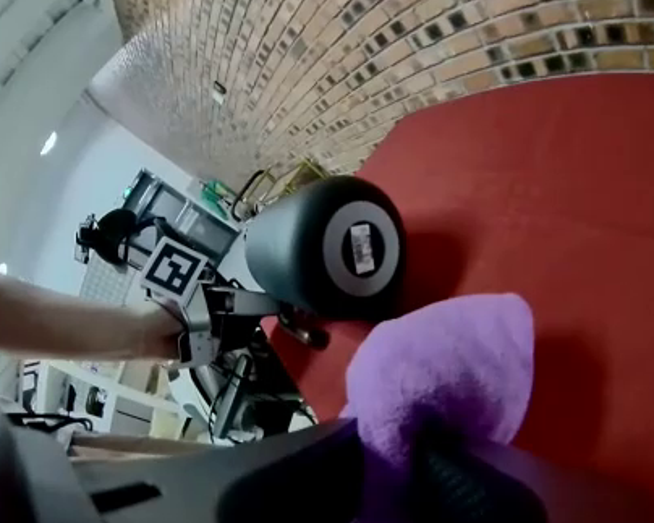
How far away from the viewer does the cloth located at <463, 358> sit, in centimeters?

8.4

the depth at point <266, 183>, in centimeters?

235.8

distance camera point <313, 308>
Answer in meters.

0.211

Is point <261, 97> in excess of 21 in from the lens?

Yes.

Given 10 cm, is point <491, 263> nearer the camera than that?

No.

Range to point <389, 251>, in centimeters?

21.5

